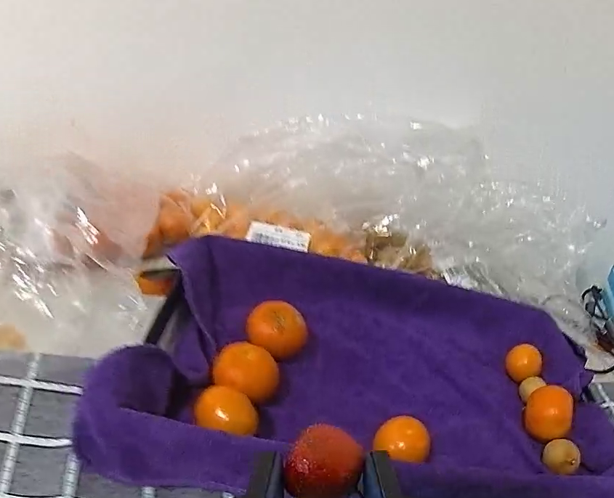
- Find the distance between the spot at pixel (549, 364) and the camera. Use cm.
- Approximately 33.0 centimeters.
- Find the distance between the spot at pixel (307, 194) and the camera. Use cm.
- Approximately 43.8 centimeters.
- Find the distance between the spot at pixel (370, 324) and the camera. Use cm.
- Approximately 35.5 centimeters.
